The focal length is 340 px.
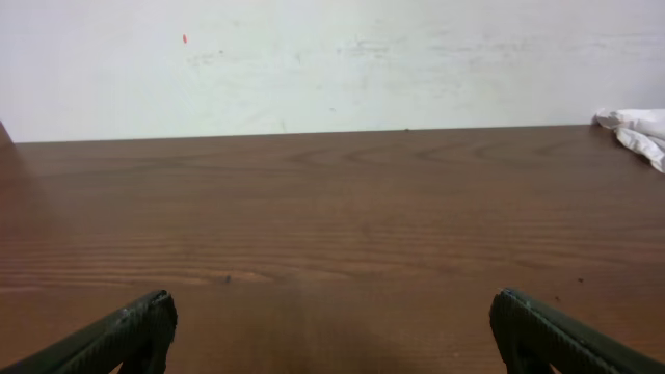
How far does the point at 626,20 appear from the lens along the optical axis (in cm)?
53.1

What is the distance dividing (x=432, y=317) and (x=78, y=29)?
2.087ft

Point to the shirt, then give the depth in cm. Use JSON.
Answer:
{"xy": [640, 130], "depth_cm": 51.9}

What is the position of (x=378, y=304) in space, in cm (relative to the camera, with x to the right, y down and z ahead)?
(3.8, 10.3, 29.5)

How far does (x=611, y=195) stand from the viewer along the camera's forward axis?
0.427 meters

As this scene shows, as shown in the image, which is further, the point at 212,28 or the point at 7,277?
the point at 212,28

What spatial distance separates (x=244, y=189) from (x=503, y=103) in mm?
466

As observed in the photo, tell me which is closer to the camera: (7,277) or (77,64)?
(7,277)

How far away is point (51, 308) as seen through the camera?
298 mm

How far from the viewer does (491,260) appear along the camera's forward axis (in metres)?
0.338

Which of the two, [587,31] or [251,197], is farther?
[587,31]

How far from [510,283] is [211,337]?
0.268 m

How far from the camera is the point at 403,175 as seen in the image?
482 mm

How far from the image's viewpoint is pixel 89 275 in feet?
1.080

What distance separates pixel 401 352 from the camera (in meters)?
0.257

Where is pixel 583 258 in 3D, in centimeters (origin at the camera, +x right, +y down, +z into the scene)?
(25.1, 7.1, 33.7)

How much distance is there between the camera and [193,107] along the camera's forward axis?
0.583 metres

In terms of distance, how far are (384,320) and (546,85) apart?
52.5cm
